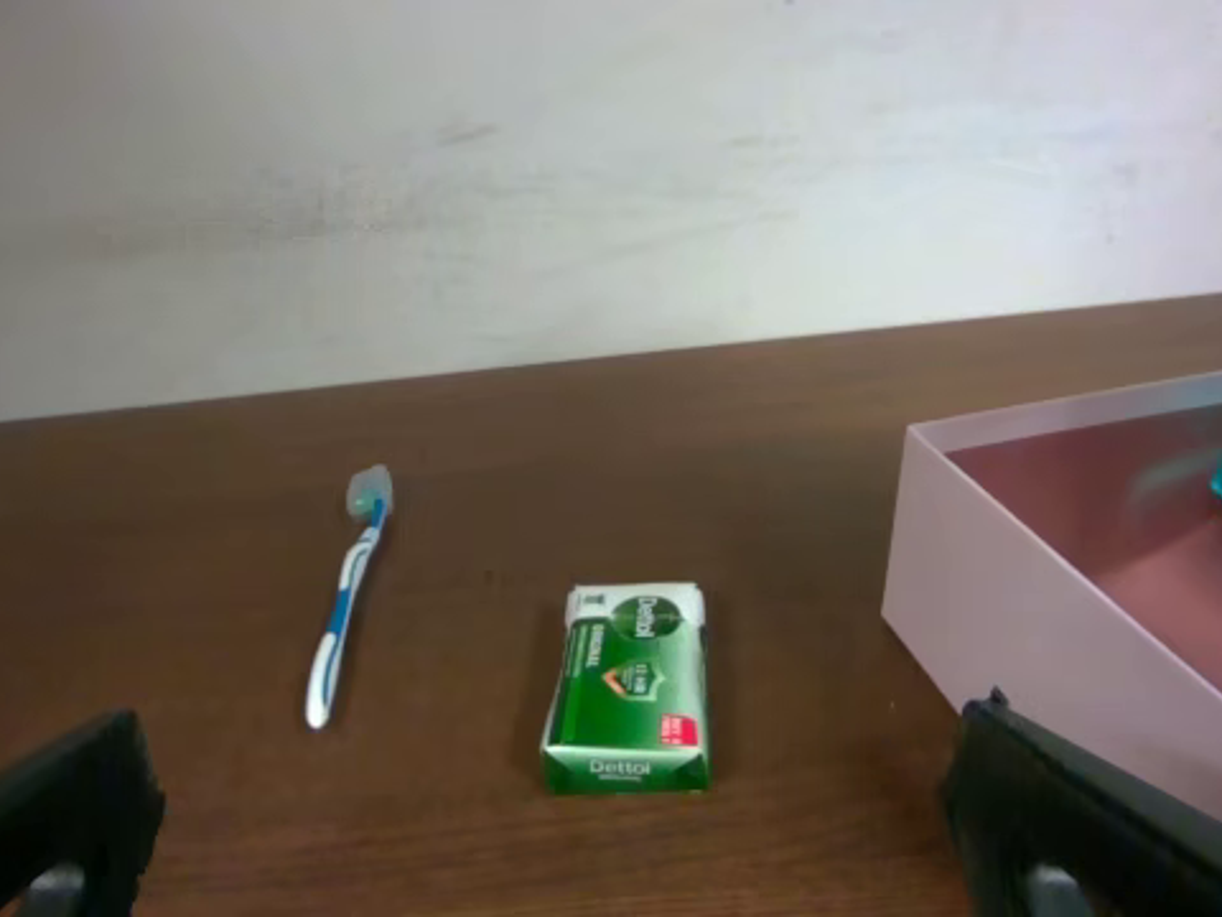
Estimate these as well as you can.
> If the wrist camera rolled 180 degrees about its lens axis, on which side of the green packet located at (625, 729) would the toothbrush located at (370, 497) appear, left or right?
right
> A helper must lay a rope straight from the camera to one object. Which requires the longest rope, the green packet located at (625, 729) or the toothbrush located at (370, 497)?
the toothbrush
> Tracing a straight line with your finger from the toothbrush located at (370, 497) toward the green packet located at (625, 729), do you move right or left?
right
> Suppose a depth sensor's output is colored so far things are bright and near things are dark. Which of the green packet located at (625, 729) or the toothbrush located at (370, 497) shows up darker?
the green packet
